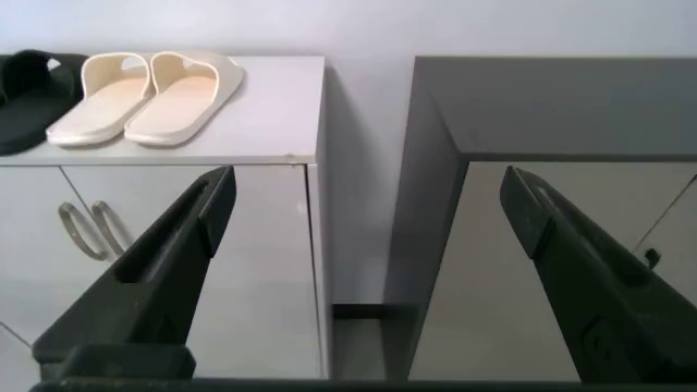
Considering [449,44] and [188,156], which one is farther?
[449,44]

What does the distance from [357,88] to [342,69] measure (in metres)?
0.048

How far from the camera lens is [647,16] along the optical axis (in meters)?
0.639

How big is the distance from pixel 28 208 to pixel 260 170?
340 mm

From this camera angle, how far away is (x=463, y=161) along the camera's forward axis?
0.459 m

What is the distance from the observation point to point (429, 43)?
0.655 meters

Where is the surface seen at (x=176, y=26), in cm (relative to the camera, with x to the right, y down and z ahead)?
(-29.8, -29.1, 61.7)

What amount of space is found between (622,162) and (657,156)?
4.7 centimetres

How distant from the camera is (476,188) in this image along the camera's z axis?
0.494 metres

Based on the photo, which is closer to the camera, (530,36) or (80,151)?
(80,151)

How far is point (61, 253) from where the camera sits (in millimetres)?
563

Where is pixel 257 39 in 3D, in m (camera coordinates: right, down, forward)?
(-0.162, -0.276, 0.637)

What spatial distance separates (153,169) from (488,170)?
42.6 cm

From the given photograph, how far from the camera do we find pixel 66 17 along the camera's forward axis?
1.991ft

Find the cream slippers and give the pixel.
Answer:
(142, 96)

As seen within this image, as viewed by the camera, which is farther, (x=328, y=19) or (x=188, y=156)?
(x=328, y=19)

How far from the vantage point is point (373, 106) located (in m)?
0.731

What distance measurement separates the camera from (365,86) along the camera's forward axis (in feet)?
2.300
